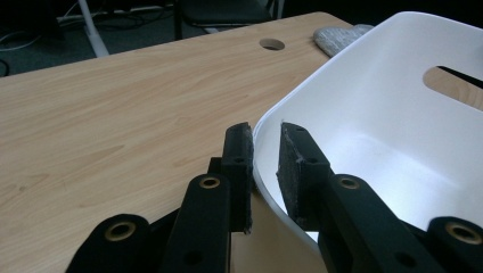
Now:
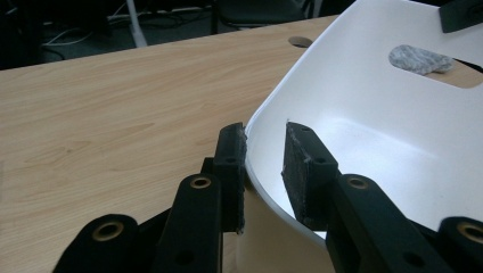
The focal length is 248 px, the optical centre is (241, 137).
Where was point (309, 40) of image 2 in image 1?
[280, 42]
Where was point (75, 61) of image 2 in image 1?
[22, 77]
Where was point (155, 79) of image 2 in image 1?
[120, 93]
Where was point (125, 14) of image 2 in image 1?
[78, 14]
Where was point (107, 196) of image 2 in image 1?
[75, 239]
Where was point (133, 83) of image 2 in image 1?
[95, 99]
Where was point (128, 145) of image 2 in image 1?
[95, 173]
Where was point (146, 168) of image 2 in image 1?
[119, 200]
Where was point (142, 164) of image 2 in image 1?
[115, 195]
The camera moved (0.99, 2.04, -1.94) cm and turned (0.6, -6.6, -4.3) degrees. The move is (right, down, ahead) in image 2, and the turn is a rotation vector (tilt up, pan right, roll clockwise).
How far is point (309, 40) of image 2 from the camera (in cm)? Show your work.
Match in image 1: (280, 42)
Lens distortion: small
Without the rotation = (280, 42) rotated by (-0.6, 6.6, 4.3) degrees = (317, 47)
Parallax in x = 317 - 309 = 8 px, too small to triangulate
Depth ≈ 49.5 cm
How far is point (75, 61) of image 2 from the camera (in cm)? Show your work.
Match in image 1: (22, 77)
Lens distortion: small
Without the rotation = (22, 77) rotated by (-0.6, 6.6, 4.3) degrees = (73, 71)
Parallax in y = 71 - 61 = 10 px
Pixels from centre = 71 - 137 = -66 px
Depth = (focal length * move down - pixels from centre * move ahead) / parallax = (248 * 2.04 - (-66) * (-1.94)) / 10 = (505.92 - 128.04) / 10 = 377.88 / 10 = 37.8 cm
